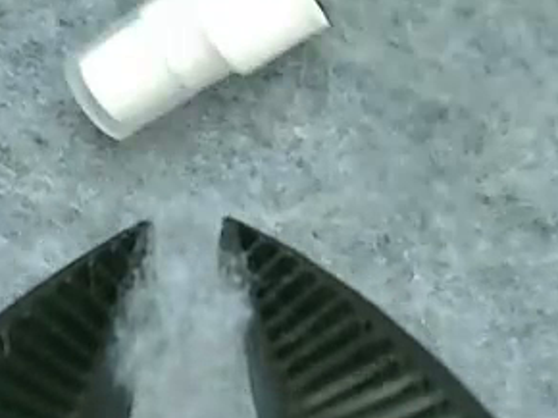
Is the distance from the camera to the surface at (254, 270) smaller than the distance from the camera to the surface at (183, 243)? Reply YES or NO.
YES
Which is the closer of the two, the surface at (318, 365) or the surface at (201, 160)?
surface at (318, 365)
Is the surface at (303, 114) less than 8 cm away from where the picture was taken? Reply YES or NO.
NO
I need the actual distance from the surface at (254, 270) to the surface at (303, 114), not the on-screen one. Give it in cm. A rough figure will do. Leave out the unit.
4
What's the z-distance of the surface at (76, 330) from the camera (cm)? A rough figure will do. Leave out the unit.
11
